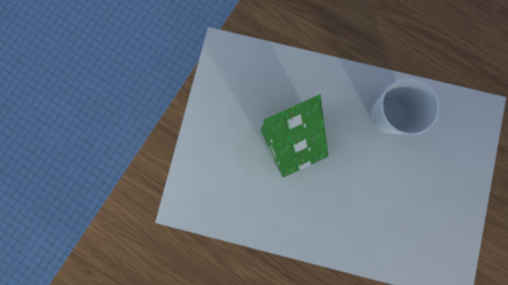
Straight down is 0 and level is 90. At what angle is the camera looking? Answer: roughly 5°
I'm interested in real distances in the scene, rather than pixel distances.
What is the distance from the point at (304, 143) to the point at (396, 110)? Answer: roughly 18.2 cm
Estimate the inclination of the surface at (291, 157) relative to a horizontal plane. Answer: roughly 58°
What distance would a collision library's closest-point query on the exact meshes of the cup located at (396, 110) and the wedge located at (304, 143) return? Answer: roughly 8.5 cm
